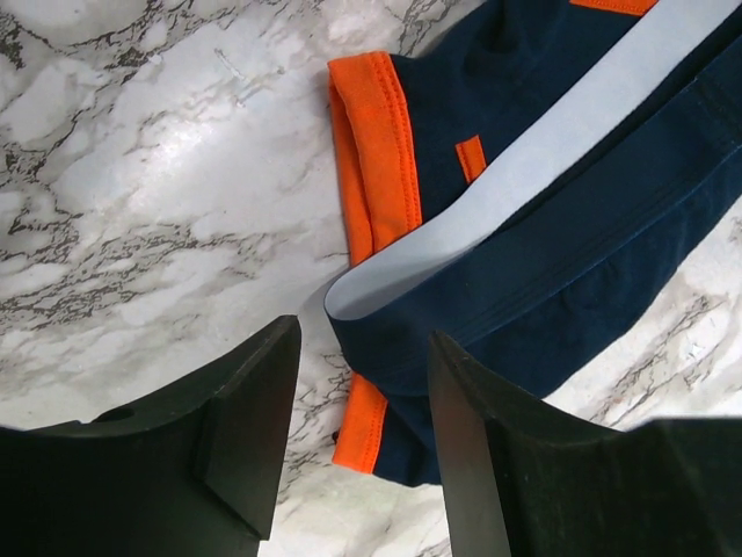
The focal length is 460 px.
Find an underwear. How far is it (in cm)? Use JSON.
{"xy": [465, 139], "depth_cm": 16.5}
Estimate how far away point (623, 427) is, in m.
0.258
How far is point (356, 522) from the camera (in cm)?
23.6
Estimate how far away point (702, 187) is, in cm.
16.8
